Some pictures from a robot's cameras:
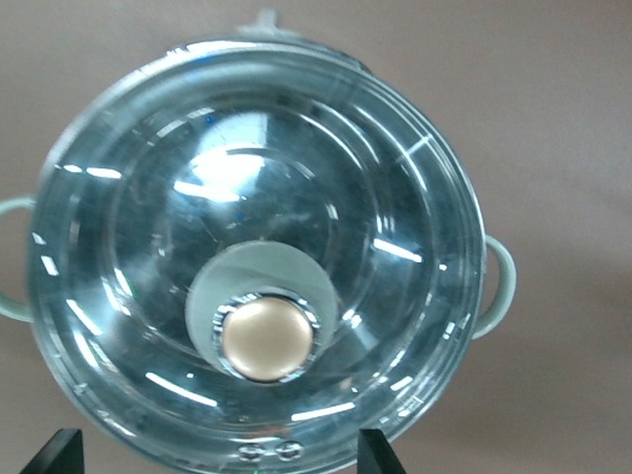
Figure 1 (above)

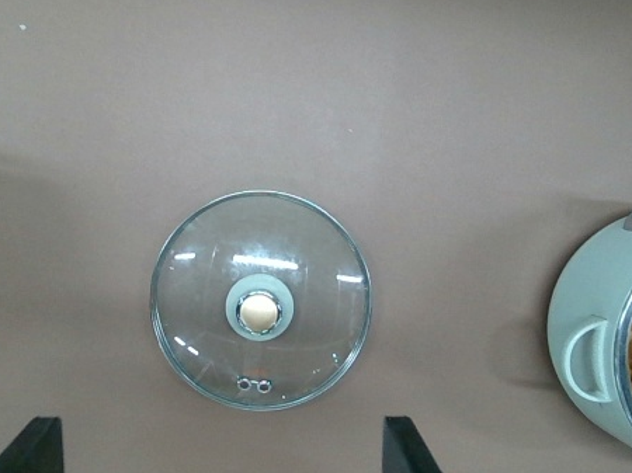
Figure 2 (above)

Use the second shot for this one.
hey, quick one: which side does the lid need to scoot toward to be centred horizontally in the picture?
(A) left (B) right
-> B
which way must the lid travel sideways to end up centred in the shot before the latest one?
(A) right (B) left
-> A
